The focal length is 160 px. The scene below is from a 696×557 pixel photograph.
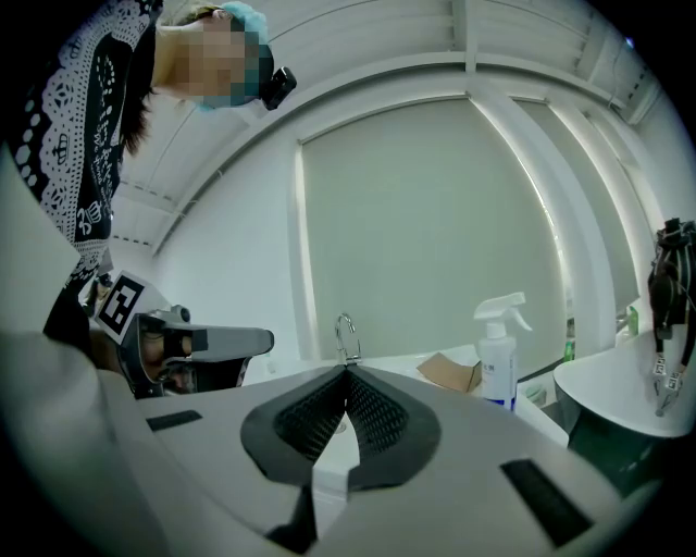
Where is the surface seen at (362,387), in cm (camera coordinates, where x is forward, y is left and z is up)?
(8.2, -0.9, -6.0)

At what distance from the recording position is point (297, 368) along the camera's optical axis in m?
0.724

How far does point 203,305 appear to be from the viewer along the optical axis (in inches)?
44.14

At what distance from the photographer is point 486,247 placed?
27.42 inches

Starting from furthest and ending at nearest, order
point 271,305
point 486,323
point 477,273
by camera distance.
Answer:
point 271,305
point 477,273
point 486,323

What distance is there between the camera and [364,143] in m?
0.993

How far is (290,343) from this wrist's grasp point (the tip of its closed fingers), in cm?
79.2

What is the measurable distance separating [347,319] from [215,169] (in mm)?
2085

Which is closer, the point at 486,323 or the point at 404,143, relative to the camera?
the point at 486,323

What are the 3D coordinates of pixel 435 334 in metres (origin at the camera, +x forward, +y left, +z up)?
(0.739, -0.440, -0.268)

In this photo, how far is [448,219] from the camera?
2.535ft

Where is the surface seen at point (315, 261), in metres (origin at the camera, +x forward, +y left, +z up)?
(0.994, 0.195, 0.119)

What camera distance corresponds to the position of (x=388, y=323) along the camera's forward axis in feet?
2.678

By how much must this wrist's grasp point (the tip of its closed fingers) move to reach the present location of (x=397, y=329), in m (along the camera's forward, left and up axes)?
(0.693, -0.263, -0.194)

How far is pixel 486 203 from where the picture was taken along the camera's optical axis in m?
0.706

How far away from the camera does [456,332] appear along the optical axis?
0.708 meters

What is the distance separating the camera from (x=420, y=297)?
78.2cm

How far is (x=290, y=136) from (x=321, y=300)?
140.4 centimetres

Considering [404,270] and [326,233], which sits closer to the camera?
[404,270]

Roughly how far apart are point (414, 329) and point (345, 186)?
96.1 centimetres

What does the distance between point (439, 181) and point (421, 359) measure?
3.150 feet

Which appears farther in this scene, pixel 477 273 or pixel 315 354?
pixel 315 354

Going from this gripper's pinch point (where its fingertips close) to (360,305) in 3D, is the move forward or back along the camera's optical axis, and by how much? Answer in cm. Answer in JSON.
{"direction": "forward", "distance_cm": 76.8}

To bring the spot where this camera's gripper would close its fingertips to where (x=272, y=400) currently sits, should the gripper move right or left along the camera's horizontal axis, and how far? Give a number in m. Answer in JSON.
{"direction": "left", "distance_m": 0.025}

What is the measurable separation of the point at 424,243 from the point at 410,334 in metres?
0.480

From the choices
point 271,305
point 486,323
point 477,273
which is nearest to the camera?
point 486,323

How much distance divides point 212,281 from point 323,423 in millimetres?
1495
